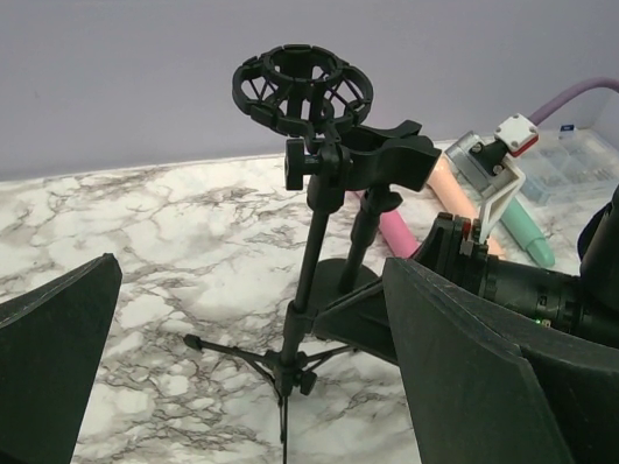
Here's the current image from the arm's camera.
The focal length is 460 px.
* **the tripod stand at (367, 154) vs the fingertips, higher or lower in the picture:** higher
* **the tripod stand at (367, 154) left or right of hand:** right
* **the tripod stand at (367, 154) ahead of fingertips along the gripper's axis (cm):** 18.8
